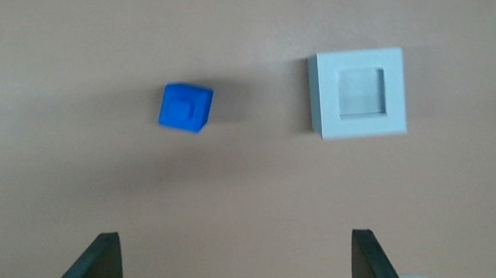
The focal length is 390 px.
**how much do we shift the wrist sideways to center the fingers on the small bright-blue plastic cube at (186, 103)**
78 millimetres to the left

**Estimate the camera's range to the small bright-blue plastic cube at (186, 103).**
about 432 millimetres

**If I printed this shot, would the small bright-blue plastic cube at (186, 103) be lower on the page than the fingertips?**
no

